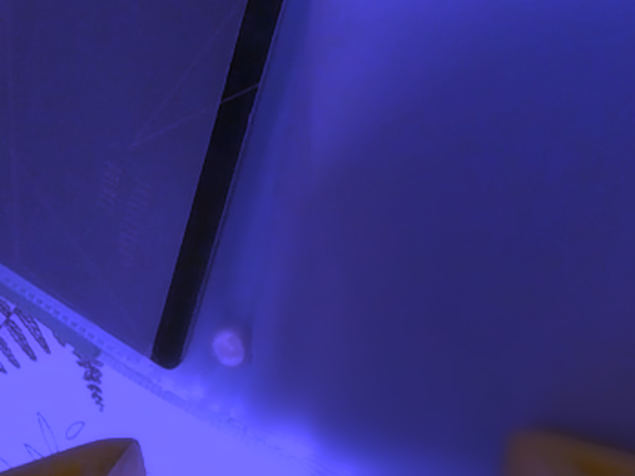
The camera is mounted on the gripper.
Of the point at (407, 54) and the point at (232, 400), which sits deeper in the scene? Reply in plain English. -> The point at (232, 400) sits farther back.
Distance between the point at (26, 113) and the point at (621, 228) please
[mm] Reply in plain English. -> About 97 millimetres.
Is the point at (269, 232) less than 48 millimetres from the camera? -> no
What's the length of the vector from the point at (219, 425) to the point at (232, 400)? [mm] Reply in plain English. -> Around 7 millimetres, point to point.
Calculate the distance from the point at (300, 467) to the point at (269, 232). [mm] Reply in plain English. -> Roughly 39 millimetres in a straight line.
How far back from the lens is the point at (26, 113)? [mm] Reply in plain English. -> 123 millimetres.
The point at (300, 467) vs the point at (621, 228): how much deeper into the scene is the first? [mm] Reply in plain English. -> by 31 millimetres
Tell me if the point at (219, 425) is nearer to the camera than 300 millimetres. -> yes
